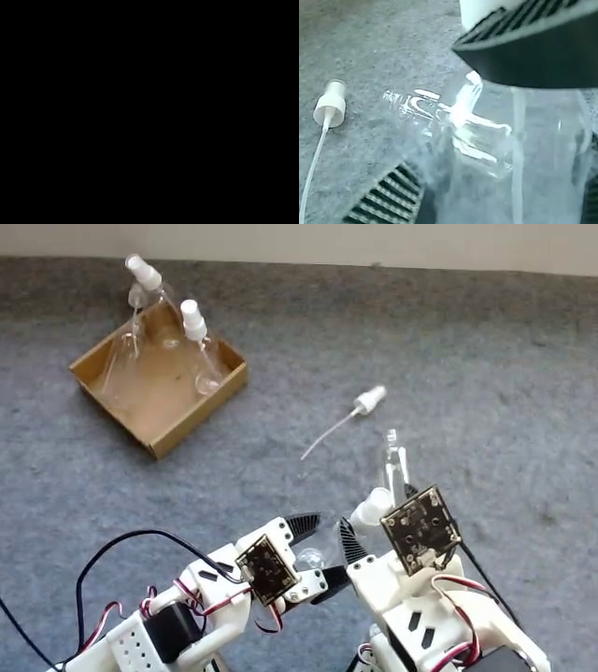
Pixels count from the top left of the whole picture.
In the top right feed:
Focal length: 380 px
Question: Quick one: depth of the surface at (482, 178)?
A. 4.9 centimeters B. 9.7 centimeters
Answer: B

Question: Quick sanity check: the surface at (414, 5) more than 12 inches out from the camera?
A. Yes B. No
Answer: A

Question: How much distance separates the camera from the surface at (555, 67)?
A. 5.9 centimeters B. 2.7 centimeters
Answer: A

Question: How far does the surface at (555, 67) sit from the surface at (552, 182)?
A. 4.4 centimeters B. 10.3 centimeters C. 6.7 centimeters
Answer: A

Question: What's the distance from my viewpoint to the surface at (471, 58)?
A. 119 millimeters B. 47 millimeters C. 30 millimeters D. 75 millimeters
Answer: D

